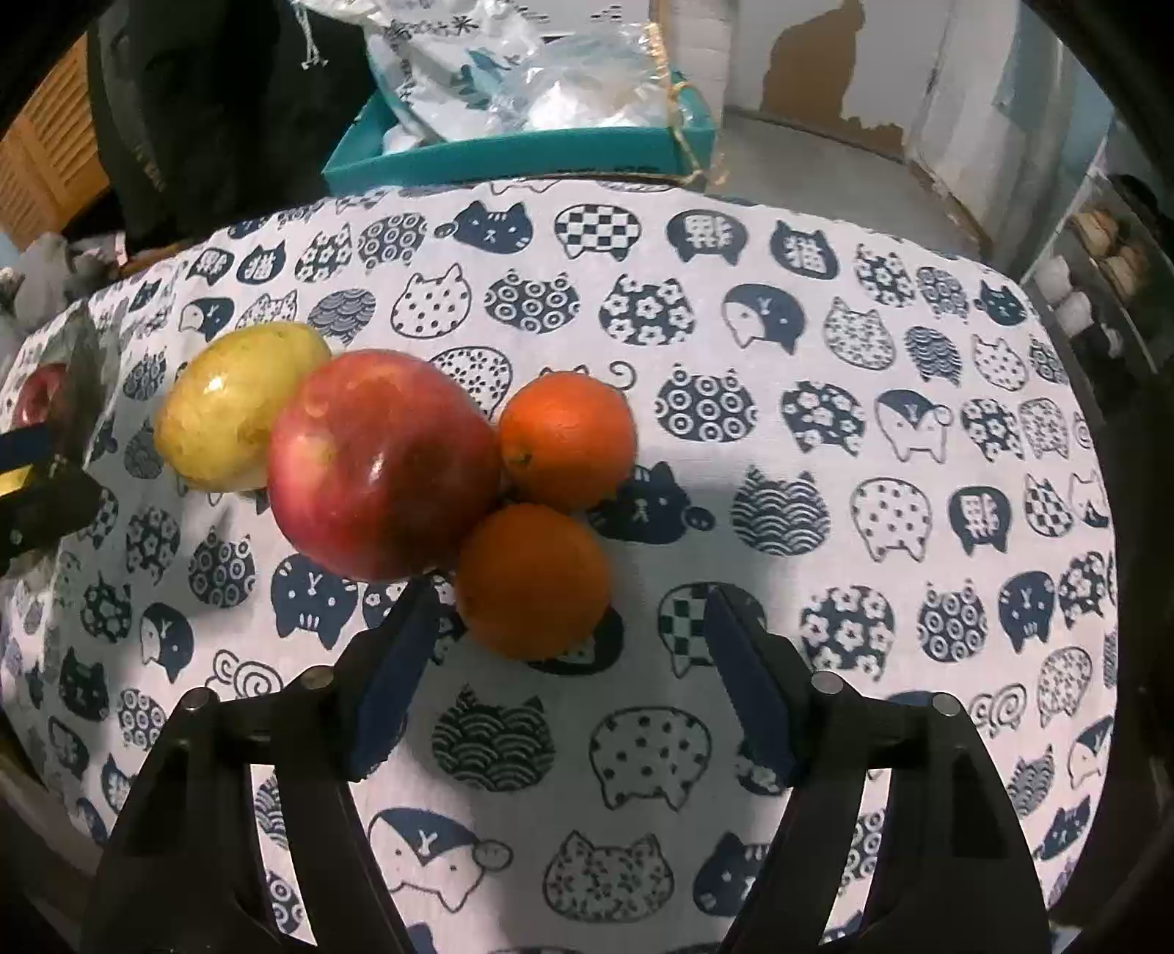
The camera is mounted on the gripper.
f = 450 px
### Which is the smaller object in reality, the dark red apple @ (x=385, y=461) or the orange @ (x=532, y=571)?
The orange.

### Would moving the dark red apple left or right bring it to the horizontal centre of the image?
Right.

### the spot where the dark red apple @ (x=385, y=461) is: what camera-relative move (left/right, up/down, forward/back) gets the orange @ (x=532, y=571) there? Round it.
Left by 0.04 metres, then up by 0.03 metres, then back by 0.01 metres.

